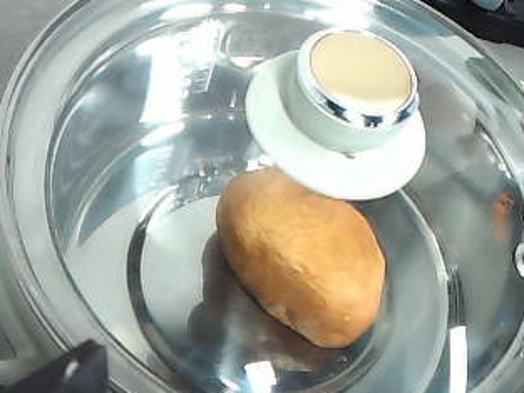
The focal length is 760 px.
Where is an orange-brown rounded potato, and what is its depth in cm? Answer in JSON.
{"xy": [302, 250], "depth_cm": 33.3}
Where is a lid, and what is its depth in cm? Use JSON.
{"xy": [123, 132], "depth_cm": 35.9}
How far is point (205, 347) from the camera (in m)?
0.362
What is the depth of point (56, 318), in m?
0.244
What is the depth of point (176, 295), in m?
0.373
